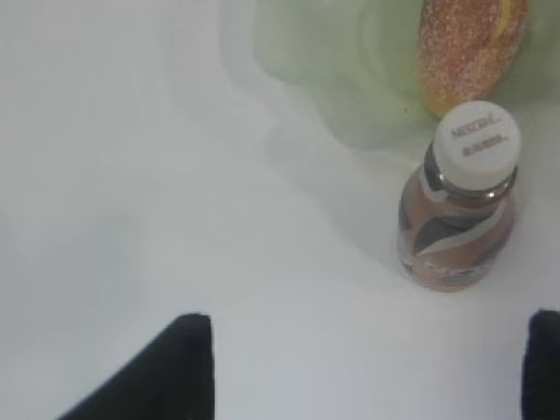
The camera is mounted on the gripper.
What left-right shift would put the TCP in line with the bread? A rough figure will do. Spell it out.
Answer: Six centimetres to the right.
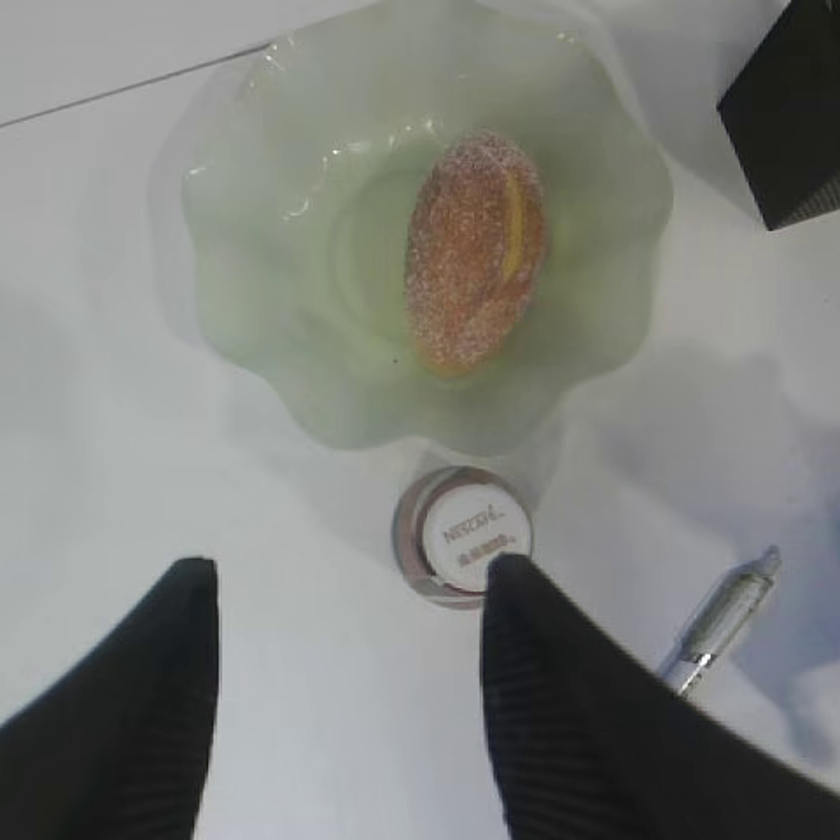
What left-right shift would put the TCP in line with the pen holder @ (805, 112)? A rough figure will do. Spell it out.
Answer: Twenty centimetres to the right.
